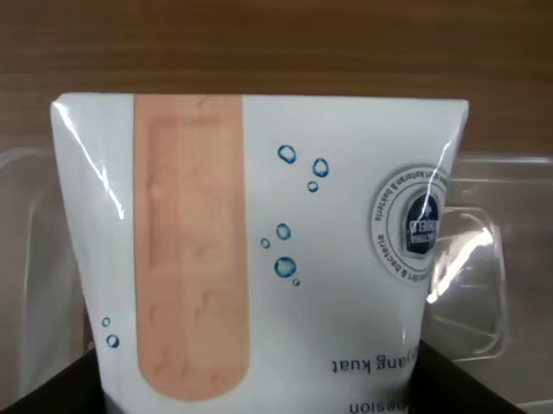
Which of point (400, 86) and point (254, 350) is the camera farther from?

Point (400, 86)

Not the pixel distance, the real one: how far is point (421, 63) from point (295, 329)? Roughly is fine. Don't use digits.

Two hundred ninety-two millimetres

I need the actual distance from point (313, 276) to point (307, 28), not the on-screen one. Roughly is fine. Don't use digits.

Two hundred sixty-seven millimetres

I need to know which is nearer the camera, point (142, 191) or point (307, 28).

Point (142, 191)

How far into the scene is point (295, 329), counting from the camera? Roughly is fine. Don't use digits.

Seventy millimetres

Is the distance from the camera to point (313, 276) greater than the distance to point (421, 63)? (Y/N)

N

